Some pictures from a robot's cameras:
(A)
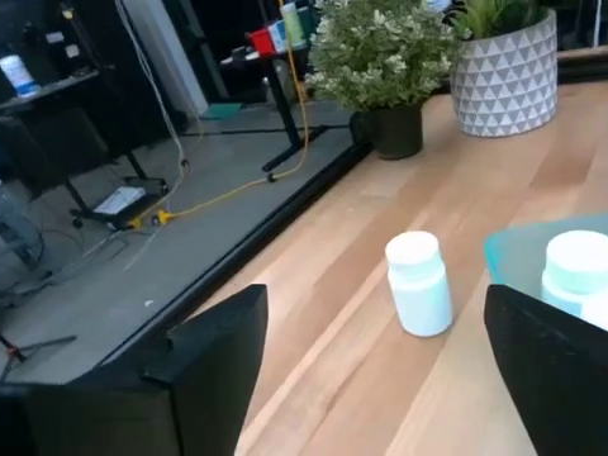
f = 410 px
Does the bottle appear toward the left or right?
Right.
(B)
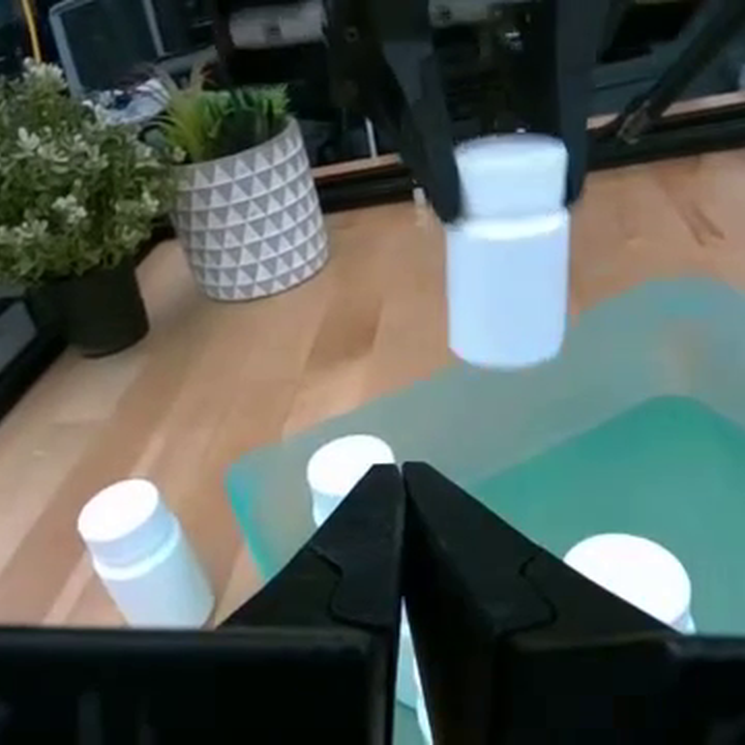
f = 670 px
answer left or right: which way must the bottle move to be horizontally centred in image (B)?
Right.
